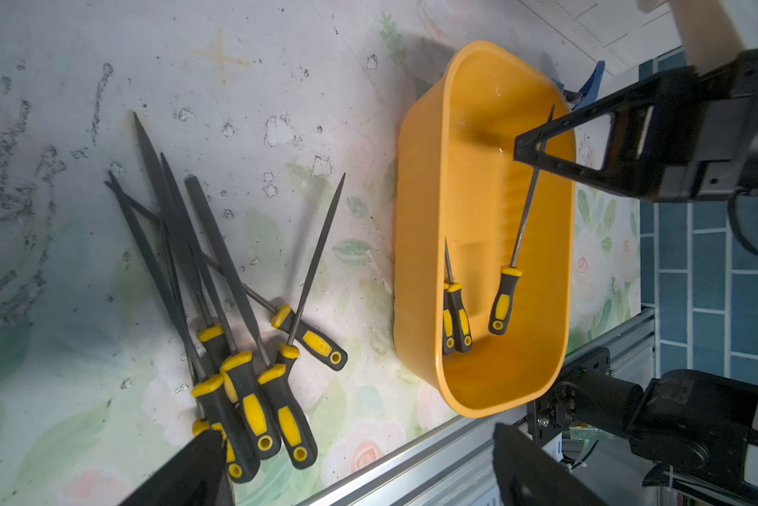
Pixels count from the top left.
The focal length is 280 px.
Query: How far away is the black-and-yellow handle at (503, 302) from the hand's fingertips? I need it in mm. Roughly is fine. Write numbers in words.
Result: Two hundred six millimetres.
